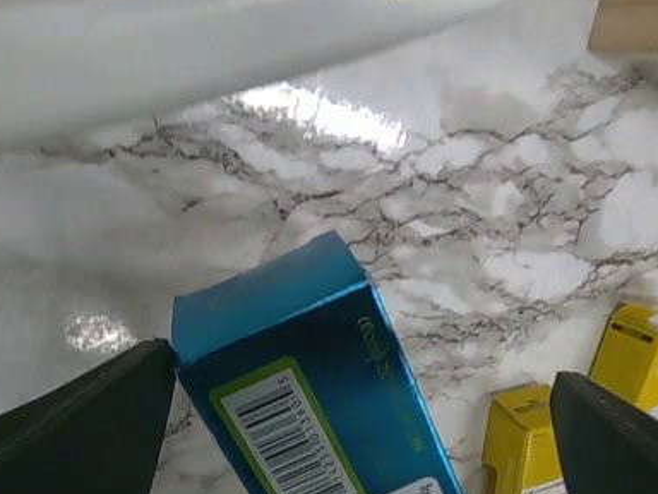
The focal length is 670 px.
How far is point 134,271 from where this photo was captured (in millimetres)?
234

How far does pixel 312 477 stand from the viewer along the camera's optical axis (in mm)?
157

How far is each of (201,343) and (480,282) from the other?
190 mm

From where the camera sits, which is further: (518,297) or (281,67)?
(518,297)

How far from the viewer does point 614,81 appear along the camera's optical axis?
1.051ft

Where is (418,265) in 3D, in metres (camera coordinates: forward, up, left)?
(0.290, -0.008, -0.039)

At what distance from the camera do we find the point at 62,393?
0.398ft

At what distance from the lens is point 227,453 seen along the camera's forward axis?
0.153 metres

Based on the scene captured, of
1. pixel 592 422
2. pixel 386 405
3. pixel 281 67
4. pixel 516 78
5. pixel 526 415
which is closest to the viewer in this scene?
pixel 281 67

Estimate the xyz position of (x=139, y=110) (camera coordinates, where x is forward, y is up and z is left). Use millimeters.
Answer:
(68, 13, 18)

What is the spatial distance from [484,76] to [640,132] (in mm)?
110

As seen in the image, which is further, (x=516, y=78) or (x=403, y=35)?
(x=516, y=78)

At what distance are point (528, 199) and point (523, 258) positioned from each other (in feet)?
0.093

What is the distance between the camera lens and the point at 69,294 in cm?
22.6

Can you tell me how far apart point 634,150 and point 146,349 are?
28.5cm

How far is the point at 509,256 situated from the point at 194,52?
267 mm

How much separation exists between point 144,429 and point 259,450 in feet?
0.102

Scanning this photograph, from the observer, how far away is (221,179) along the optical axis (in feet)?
0.791

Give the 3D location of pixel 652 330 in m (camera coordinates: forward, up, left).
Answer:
(0.335, -0.043, -0.169)

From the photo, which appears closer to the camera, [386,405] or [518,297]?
[386,405]

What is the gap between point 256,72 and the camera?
0.071 m

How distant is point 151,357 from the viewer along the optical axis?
14.3cm

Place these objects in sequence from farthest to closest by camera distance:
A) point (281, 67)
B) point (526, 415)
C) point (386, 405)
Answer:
point (526, 415) → point (386, 405) → point (281, 67)
